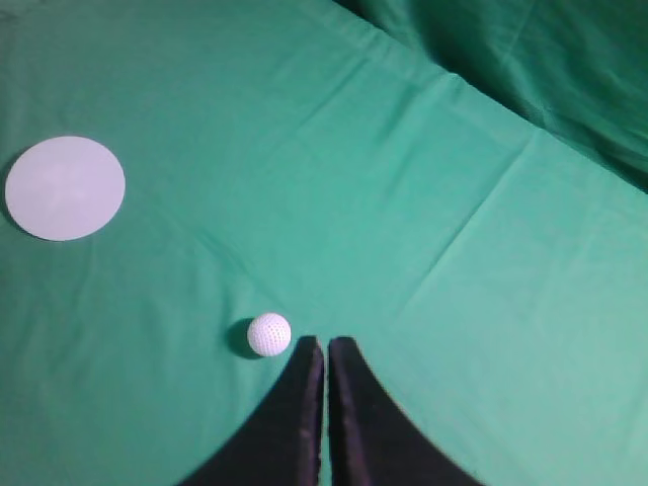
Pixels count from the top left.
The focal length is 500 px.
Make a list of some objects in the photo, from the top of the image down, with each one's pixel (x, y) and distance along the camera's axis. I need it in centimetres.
- white round lid: [66, 187]; 54.1 cm
- white golf ball: [269, 334]; 45.3 cm

